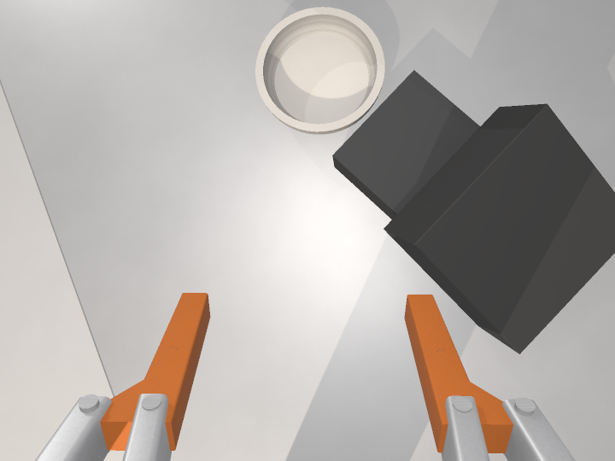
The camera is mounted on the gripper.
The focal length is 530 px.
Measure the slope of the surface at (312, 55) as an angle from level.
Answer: 0 degrees.
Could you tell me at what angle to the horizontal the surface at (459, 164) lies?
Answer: 65 degrees.
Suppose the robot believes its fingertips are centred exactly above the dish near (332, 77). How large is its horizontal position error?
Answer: 136 mm.
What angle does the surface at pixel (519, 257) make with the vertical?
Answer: 65 degrees.
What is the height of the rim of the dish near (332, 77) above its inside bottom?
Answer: 16 mm.
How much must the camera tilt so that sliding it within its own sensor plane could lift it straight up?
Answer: 82 degrees.
